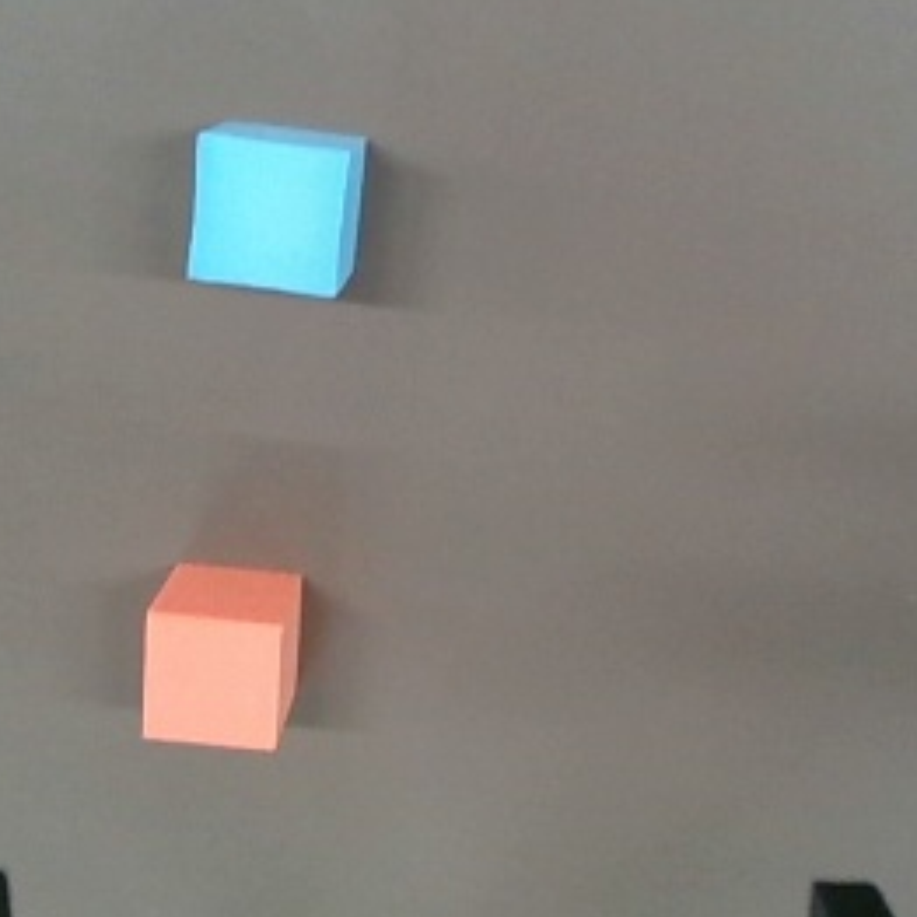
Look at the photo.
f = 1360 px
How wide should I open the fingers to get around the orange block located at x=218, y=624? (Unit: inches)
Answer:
3 inches
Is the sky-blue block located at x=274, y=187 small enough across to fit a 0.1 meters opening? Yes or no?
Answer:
yes
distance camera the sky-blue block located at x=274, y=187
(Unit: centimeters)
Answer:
54 centimeters
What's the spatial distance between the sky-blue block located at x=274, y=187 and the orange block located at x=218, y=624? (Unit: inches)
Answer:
8 inches
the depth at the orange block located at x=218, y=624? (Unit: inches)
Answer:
23 inches
